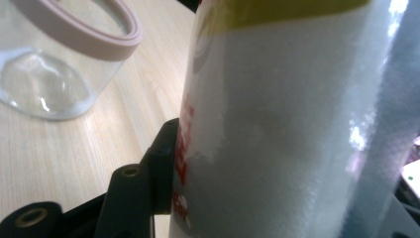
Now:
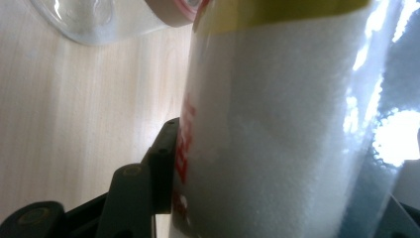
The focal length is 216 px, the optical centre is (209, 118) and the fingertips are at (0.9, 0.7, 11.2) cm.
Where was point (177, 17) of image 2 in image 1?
[124, 49]
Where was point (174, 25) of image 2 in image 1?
[127, 59]
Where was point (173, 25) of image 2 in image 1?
[126, 59]
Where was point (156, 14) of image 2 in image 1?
[103, 59]
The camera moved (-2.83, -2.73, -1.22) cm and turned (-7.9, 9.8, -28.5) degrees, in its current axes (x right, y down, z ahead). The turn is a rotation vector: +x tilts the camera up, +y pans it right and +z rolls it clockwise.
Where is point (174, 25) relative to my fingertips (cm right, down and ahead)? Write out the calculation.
Same point in image 1: (127, 59)
Lens distortion: small
With the camera's turn undone = (127, 59) rotated by (7.9, -9.8, 28.5) degrees = (129, -26)
Disparity in y = -26 - 25 = -51 px
Pixels from centre = -26 - 118 = -144 px
Depth = (focal length * move down - pixels from centre * move ahead) / disparity = (216 * (-2.73) - (-144) * (-1.22)) / (-51) = (-589.68 - 175.68) / (-51) = -765.36 / (-51) = 15.0 cm
Right of the camera = (x - centre x) * depth / focal length = (174 - 209) * 15.0 / 216 = -2.4 cm
Down from the camera = (y - centre y) * depth / focal length = (25 - 118) * 15.0 / 216 = -6.5 cm
Offset = (right, down, depth) - fingertips = (-2.4, -6.5, 15.0) - (0.9, 0.7, 11.2) = (-3.3, -7.2, 3.8) cm
Between the fingers? no
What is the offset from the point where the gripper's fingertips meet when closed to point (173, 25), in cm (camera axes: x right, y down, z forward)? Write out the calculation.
Same point in image 1: (126, 59)
Lens distortion: small
With the camera's turn undone = (126, 59) rotated by (7.9, -9.8, 28.5) degrees = (128, -27)
Disparity in y = -27 - 25 = -52 px
Pixels from centre = -27 - 118 = -145 px
Depth = (focal length * move down - pixels from centre * move ahead) / disparity = (216 * (-2.73) - (-145) * (-1.22)) / (-52) = (-589.68 - 176.9) / (-52) = -766.58 / (-52) = 14.7 cm
Right of the camera = (x - centre x) * depth / focal length = (173 - 209) * 14.7 / 216 = -2.4 cm
Down from the camera = (y - centre y) * depth / focal length = (25 - 118) * 14.7 / 216 = -6.3 cm
Offset = (right, down, depth) - fingertips = (-2.4, -6.3, 14.7) - (0.9, 0.7, 11.2) = (-3.3, -7.0, 3.5) cm
Between the fingers? no
